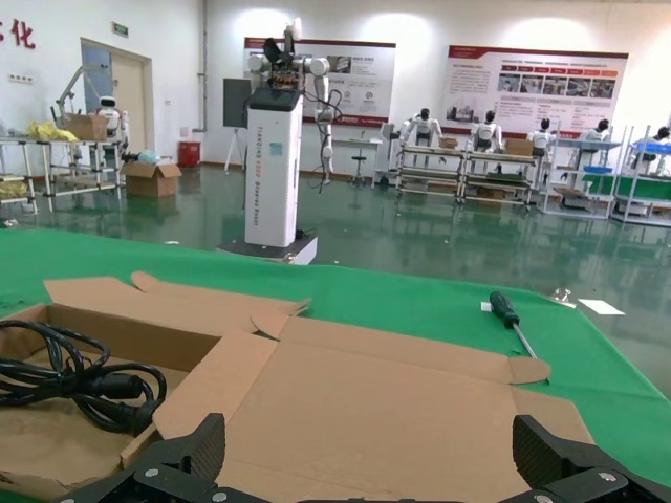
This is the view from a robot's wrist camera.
Input: Is distance camera to pixel x=390, y=180 smaller than 840 centimetres?
A. Yes B. No
Output: A
Input: How far does the camera sit from the lid at x=397, y=408?
A. 38.0 centimetres B. 21.9 centimetres
Output: A
Input: Hey, which is nearer the camera, pixel x=108, y=254 or pixel x=386, y=378?
A. pixel x=386, y=378 B. pixel x=108, y=254
Output: A
Input: Which is closest to the camera between pixel x=592, y=458 and pixel x=353, y=191?
A. pixel x=592, y=458 B. pixel x=353, y=191
Output: A
Input: how far away is pixel x=353, y=191 from the lid at x=397, y=408
A. 590.9 centimetres B. 1273.7 centimetres
Output: A
Input: Distance from camera: which is greater, pixel x=201, y=87 or pixel x=236, y=407?
A. pixel x=236, y=407 B. pixel x=201, y=87
Output: B
Input: How far do you reckon pixel x=390, y=180 is from pixel x=592, y=458?
A. 404.3 centimetres B. 657.8 centimetres
Output: B
